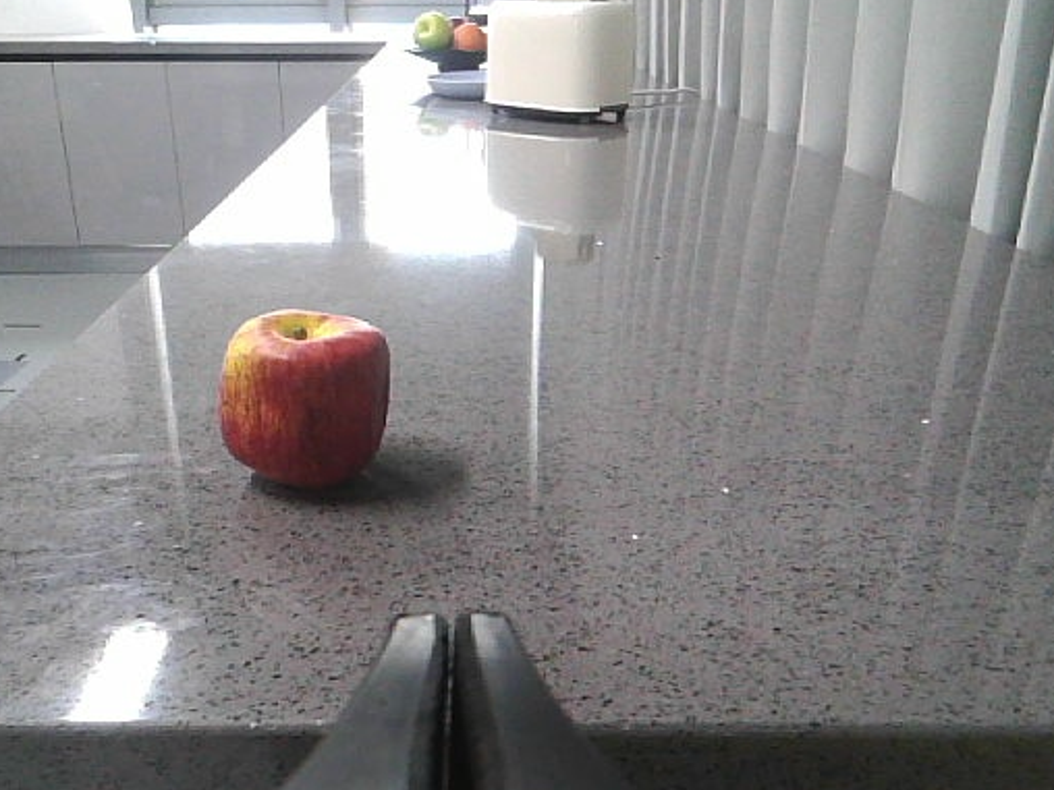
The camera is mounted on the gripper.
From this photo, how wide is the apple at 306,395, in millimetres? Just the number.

67

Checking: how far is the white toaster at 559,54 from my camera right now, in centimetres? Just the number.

150.2

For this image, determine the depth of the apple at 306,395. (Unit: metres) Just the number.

0.392

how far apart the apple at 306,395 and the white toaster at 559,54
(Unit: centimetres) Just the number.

125.0

